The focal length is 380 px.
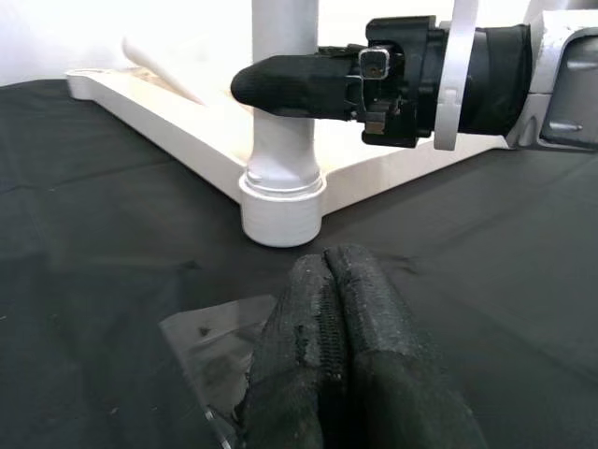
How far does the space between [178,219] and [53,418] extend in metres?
0.145

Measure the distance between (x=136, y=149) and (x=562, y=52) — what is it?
0.346 m

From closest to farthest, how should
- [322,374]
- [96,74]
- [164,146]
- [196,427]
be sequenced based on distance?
[322,374], [196,427], [164,146], [96,74]

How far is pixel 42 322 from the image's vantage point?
17.9cm

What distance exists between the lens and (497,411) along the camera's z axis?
0.151 m

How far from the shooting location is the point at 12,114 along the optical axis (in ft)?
1.497

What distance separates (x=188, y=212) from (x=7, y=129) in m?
0.294

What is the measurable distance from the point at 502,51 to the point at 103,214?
0.255 meters

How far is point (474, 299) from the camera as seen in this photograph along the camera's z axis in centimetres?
20.8

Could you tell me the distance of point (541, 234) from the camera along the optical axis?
274mm

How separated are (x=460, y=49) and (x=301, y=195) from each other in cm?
11.1

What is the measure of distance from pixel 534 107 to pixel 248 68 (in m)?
0.128

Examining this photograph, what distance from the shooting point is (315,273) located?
80mm

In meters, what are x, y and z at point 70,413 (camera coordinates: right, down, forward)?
(-0.087, 0.070, 0.142)

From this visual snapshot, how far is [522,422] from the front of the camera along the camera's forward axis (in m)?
0.147

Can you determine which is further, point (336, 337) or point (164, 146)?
point (164, 146)

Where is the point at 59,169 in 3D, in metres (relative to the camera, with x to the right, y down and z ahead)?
(-0.210, -0.048, 0.327)

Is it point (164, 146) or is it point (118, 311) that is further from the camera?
point (164, 146)

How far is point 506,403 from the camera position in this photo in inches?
6.07

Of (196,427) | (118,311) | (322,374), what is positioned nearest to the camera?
(322,374)

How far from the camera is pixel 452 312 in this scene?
199 millimetres

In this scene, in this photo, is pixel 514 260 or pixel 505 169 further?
pixel 505 169

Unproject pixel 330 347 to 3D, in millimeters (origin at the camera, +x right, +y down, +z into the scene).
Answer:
(5, 20, 63)
